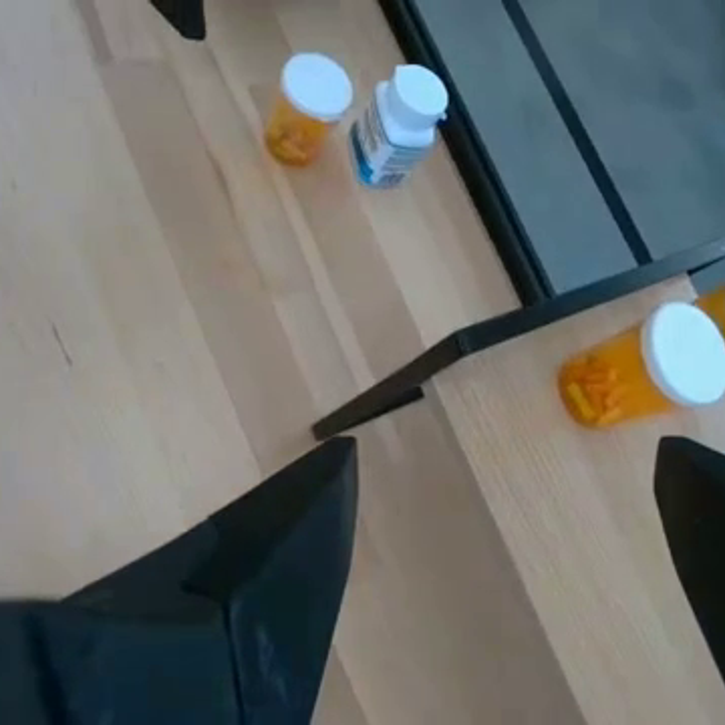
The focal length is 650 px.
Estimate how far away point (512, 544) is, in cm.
28.3
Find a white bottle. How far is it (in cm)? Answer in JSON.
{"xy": [393, 131], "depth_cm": 43.8}
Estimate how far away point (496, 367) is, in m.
0.308
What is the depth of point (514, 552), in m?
0.282
